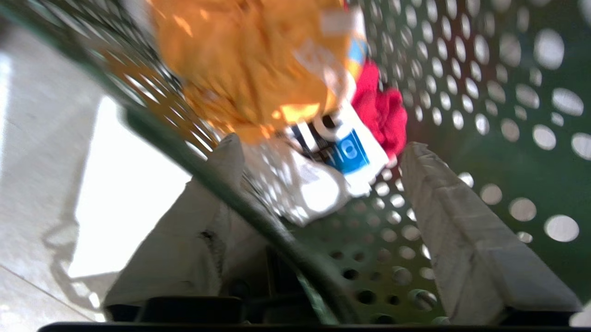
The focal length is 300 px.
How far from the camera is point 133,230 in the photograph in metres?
0.472

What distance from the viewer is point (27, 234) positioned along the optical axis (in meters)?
0.443

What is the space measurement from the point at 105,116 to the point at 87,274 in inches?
10.33

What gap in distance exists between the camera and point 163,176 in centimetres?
45.5

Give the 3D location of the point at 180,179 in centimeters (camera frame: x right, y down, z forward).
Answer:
(-17.9, 1.3, 46.5)

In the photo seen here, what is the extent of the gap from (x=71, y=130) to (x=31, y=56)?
0.098 meters

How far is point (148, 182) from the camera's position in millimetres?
454

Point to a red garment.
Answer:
[383, 110]

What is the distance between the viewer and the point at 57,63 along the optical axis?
15.11 inches

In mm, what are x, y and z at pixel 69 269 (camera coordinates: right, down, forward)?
(-360, 157, 473)

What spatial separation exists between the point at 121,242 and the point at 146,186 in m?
0.106

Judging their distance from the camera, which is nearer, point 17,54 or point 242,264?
point 17,54

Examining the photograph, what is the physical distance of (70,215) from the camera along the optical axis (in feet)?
1.467

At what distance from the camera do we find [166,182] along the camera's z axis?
459 millimetres

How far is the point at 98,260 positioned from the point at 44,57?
305 mm

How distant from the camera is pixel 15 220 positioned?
43.4 cm

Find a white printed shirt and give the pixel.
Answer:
(319, 185)
